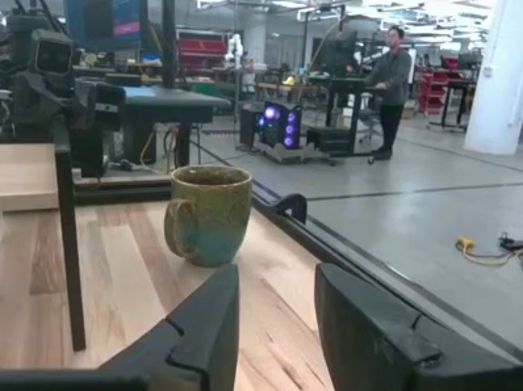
The span of the large mug at (206, 211) from edge to edge is 9.6 cm.
